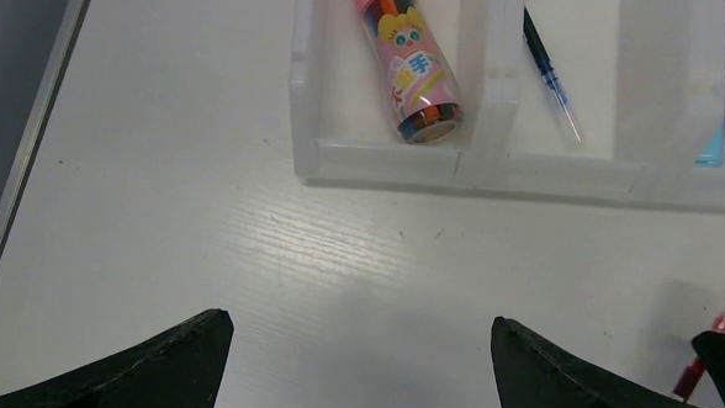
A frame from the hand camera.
Operator: State the lateral offset of the pink-capped jar at pixel <422, 90> with respect to the gripper tips. Answer in mm. Tell me briefly.
Robot: Something like 32 millimeters to the right.
Operator: tcp to the pink-capped jar at pixel <422, 90> along the approach axis, how far
Answer in mm. Tell me briefly.
Robot: 197 millimeters ahead.
